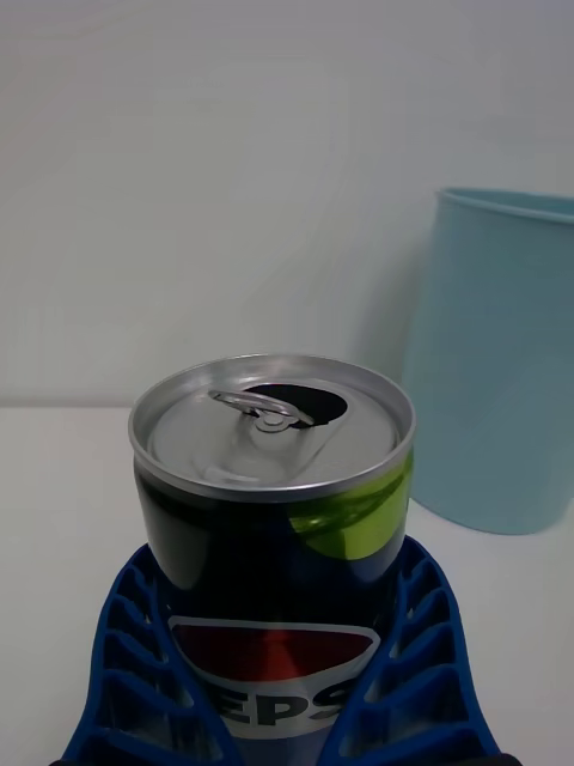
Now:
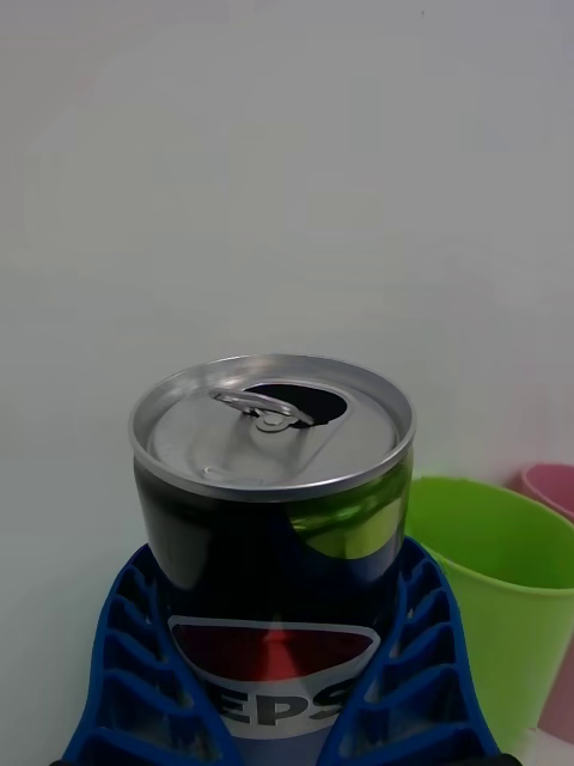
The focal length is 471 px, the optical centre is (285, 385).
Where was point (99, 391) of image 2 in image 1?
[426, 59]
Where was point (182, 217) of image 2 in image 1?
out of view
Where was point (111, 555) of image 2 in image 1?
[410, 216]
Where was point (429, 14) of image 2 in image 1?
out of view
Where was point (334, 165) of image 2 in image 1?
out of view
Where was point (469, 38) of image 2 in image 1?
out of view
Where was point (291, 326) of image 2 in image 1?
out of view
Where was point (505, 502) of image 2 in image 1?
out of view
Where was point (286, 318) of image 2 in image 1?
out of view
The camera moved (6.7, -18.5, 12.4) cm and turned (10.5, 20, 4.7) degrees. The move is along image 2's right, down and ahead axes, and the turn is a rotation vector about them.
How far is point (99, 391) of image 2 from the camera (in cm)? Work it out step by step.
Match in image 1: (426, 59)
Lens distortion: small
Corrected for the turn = (426, 59) rotated by (-10.5, -20, -4.7) degrees = (232, 178)
Disparity in y = 178 − 391 = -213 px
Pixels from centre = 178 − 385 = -207 px
Depth = (focal length × move down − pixels from centre × move ahead) ÷ disparity = (471 × (-18.5) − (-207) × 12.4) ÷ (-213) = (-8713.5 − (-2566.8)) ÷ (-213) = -6146.7 ÷ (-213) = 28.9 cm
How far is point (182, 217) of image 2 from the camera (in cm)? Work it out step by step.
Match in image 1: out of view, so can't triangulate
Estimated depth ≈ 28.0 cm
